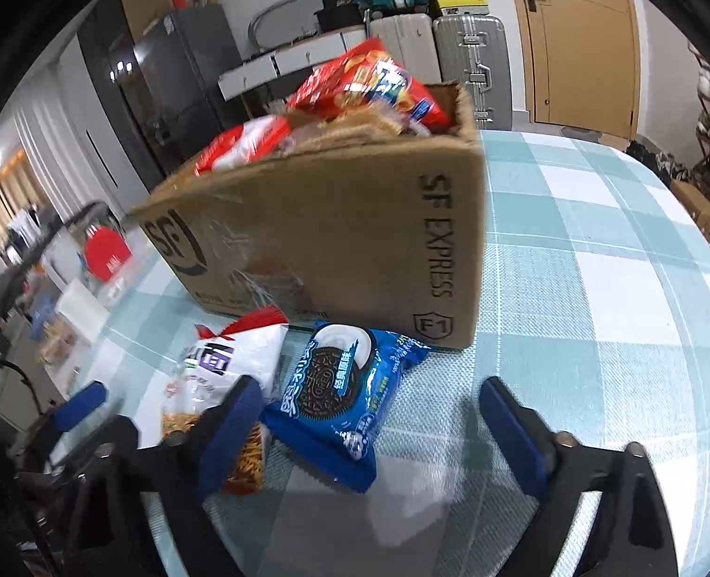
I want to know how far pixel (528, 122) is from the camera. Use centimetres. 160.9
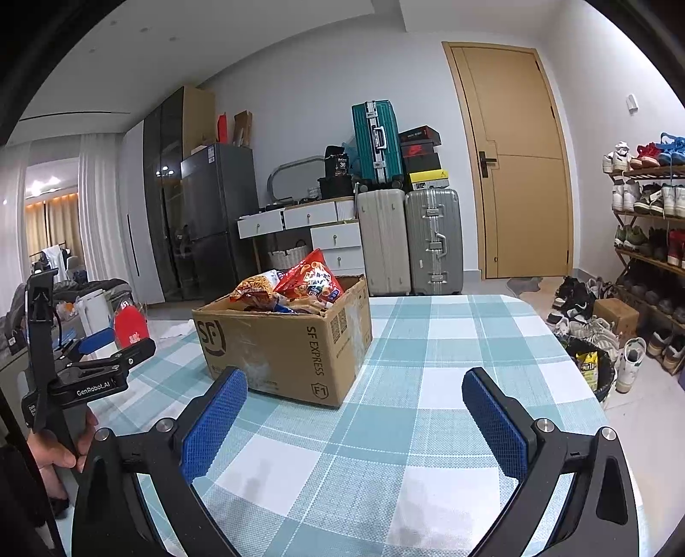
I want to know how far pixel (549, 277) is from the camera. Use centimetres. 204.3
